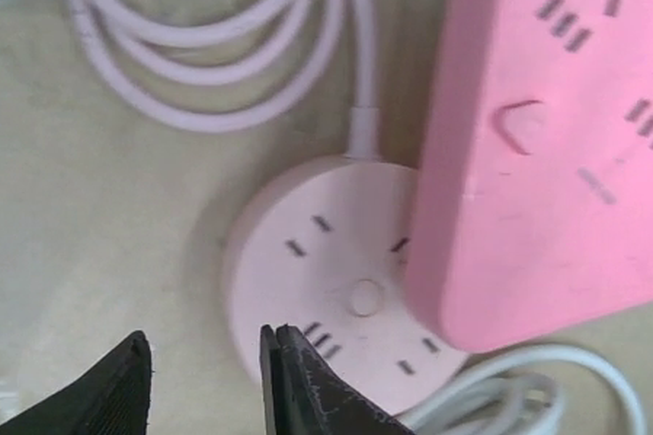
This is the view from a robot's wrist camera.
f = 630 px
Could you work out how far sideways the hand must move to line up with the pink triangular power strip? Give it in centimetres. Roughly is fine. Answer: Approximately 11 cm right.
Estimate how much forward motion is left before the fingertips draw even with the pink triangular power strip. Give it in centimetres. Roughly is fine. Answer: Close to 5 cm.
